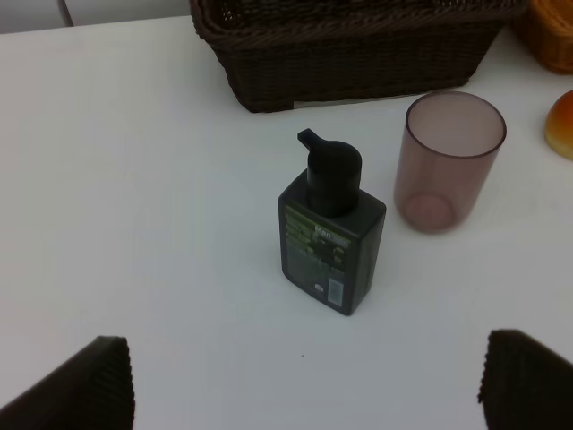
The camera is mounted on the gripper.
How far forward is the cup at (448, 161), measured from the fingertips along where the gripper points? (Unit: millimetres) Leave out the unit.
245
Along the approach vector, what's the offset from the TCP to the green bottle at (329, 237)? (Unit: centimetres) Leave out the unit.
19.8
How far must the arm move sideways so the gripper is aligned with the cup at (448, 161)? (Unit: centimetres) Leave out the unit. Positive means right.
10.2
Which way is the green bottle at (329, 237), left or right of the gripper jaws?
right
